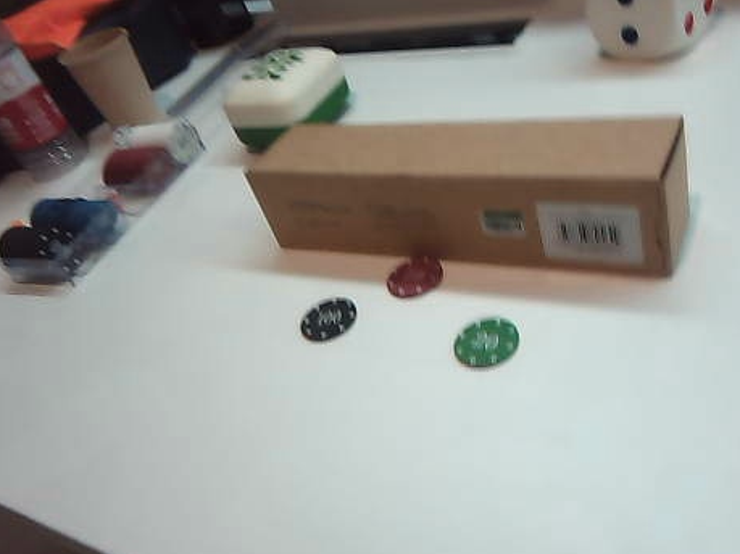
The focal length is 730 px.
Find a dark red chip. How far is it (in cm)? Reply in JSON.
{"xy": [418, 277], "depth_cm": 48.6}
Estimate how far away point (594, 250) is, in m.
0.433
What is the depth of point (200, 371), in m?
0.478
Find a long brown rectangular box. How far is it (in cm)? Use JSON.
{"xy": [471, 203], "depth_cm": 44.9}
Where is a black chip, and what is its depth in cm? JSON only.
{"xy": [329, 319], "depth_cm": 48.0}
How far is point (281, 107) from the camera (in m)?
0.635
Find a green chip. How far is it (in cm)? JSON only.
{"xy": [486, 343], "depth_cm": 42.4}
